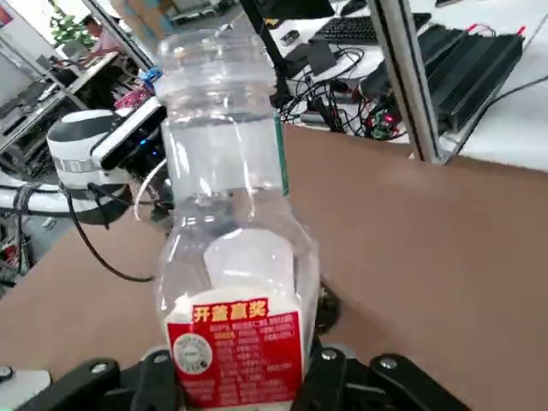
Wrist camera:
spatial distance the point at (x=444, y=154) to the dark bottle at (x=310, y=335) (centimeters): Can't see any dark bottle
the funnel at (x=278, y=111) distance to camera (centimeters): Not in the image
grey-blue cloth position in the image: Not in this picture
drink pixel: (x=229, y=258)
